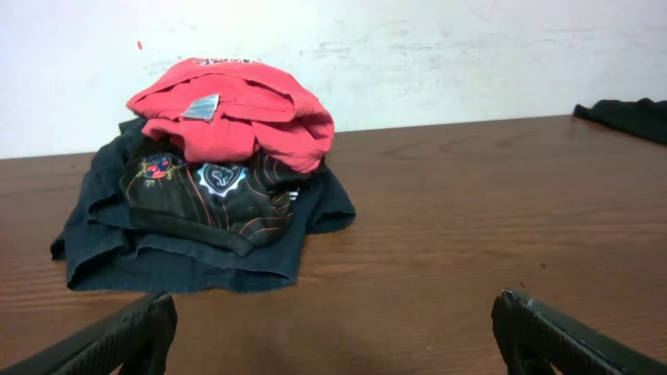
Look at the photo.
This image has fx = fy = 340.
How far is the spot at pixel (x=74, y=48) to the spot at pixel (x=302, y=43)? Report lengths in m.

0.33 m

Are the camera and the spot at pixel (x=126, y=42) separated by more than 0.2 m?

Yes

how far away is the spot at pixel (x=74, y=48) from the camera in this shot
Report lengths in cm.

49 cm

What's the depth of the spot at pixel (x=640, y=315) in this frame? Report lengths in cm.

28 cm

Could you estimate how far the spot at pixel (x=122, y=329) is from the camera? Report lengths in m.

0.07 m

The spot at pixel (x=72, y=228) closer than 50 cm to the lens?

Yes

